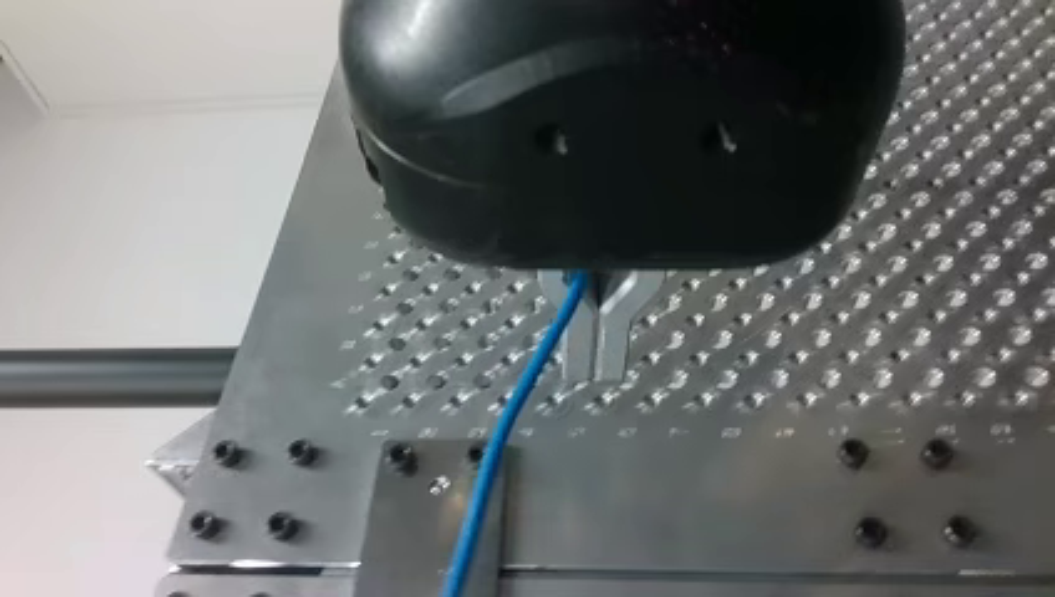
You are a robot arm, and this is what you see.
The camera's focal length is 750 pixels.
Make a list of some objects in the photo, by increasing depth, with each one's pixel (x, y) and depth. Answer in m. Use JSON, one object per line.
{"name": "black bolt", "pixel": [959, 531], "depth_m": 0.262}
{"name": "black bolt", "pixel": [869, 533], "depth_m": 0.267}
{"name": "gray metal bracket", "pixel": [419, 503], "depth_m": 0.282}
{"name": "black bolt", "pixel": [936, 453], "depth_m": 0.283}
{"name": "black bolt", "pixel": [852, 453], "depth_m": 0.285}
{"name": "black bolt", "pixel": [279, 526], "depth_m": 0.286}
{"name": "black bolt", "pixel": [205, 523], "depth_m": 0.288}
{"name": "black bolt", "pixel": [399, 456], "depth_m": 0.294}
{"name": "black bolt", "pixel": [230, 453], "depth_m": 0.302}
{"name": "black bolt", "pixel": [302, 451], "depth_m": 0.304}
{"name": "gray metal bar", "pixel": [123, 376], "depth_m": 0.375}

